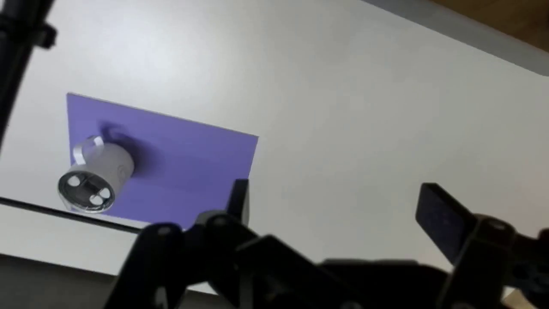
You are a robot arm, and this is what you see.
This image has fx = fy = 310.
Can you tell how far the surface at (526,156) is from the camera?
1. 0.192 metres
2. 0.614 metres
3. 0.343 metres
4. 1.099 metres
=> 2
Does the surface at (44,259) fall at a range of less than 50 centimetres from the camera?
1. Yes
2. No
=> 2
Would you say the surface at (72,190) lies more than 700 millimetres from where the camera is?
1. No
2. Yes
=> 1
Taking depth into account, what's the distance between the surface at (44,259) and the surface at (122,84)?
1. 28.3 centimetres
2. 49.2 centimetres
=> 2
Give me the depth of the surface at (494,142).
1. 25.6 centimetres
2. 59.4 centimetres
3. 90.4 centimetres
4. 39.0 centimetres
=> 2
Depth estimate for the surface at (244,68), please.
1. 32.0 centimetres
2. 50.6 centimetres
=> 2
